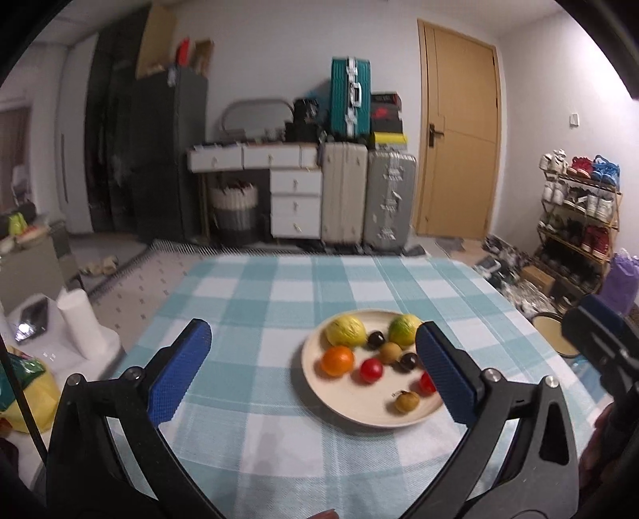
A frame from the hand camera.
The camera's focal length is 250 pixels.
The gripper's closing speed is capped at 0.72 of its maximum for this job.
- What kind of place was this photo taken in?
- It was taken indoors, in what looks like a lived-in room of a home.
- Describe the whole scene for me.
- A plate of small round fruits or vegetables sits on a table with a blue and white checked cloth, with the two gripper fingers on either side. Behind it are a white dressing table, several suitcases and a closed door. A rack full of shoes stands against the wall on the right.
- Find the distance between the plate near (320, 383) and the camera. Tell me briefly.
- Seen from the camera, the plate near (320, 383) lies at a depth of 25 cm.
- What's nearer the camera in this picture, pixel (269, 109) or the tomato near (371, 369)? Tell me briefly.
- Of pixel (269, 109) and the tomato near (371, 369), nearest the camera position is the tomato near (371, 369).
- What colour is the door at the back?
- Light brown, like wood
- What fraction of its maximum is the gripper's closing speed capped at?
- The closing speed is capped at 0.72 of its maximum.
